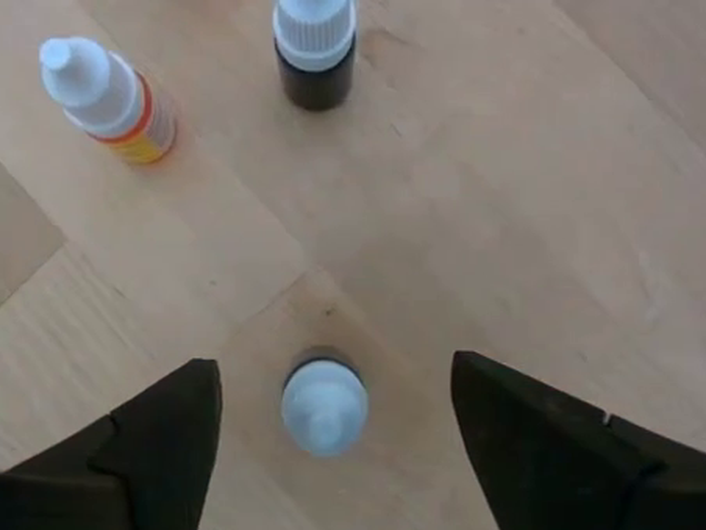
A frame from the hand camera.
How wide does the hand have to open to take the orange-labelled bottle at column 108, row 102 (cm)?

1.7 cm

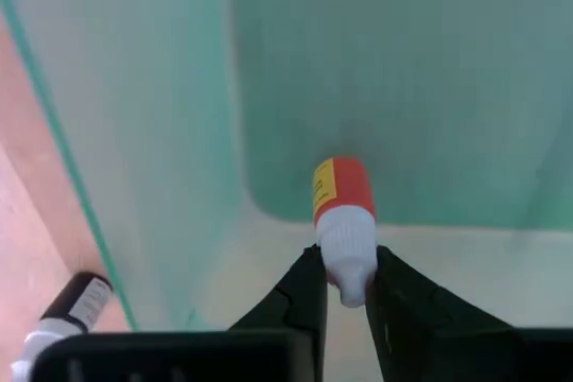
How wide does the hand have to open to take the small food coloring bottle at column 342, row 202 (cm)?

1.6 cm

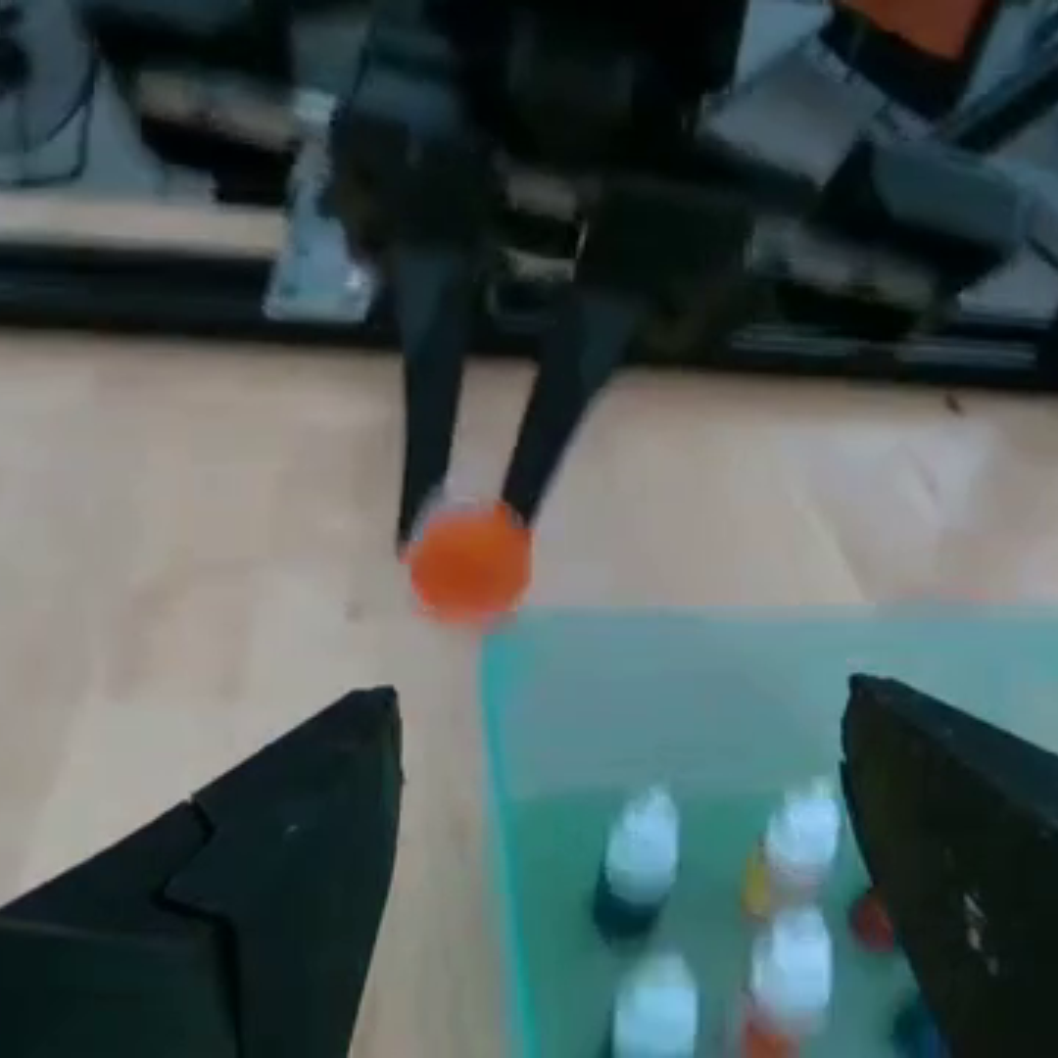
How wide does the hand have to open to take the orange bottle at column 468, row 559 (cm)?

2.2 cm

